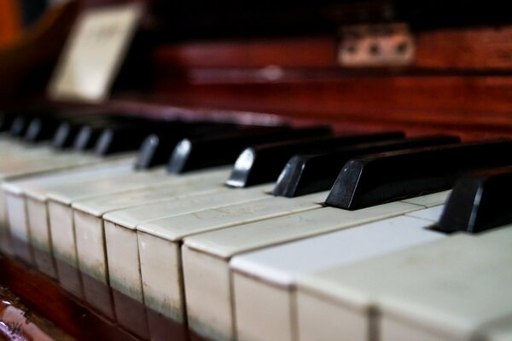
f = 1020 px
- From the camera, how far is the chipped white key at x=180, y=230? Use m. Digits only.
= 0.318
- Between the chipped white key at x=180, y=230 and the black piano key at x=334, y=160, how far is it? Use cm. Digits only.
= 7.8
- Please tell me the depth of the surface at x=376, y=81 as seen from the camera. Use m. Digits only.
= 0.468
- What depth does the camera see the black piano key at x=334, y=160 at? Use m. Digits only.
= 0.371
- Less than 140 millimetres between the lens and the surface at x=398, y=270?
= No
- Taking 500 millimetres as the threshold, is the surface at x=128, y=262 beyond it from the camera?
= No
